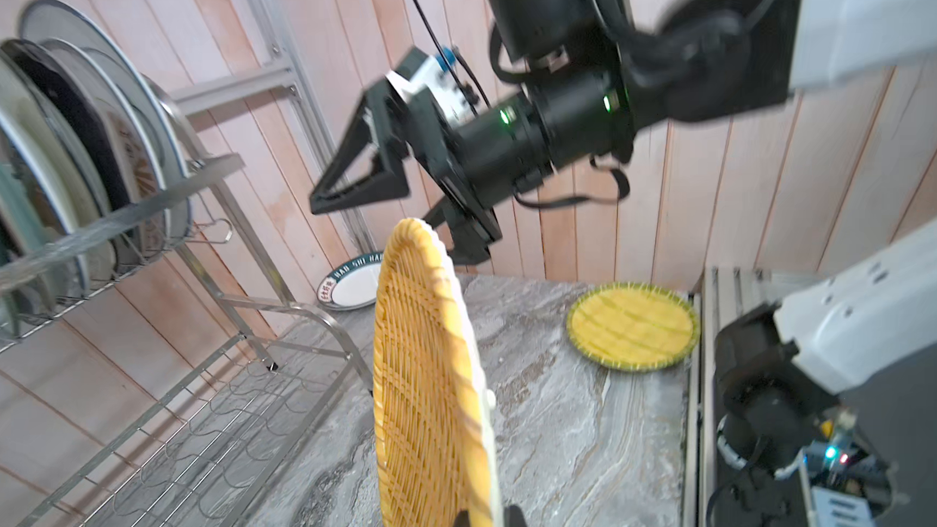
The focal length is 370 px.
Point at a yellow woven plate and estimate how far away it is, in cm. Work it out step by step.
Location: (630, 322)
Edges: (567, 326), (698, 326)
Span in pixels = 698 - 567 = 131 px
True span ≈ 18.1 cm
Distance = focal length * true span / span in pixels = 370 * 18.1 / 131 = 51.1 cm
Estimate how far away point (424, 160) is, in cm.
22.0
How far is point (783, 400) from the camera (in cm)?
29.3
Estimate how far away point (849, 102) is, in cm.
43.3
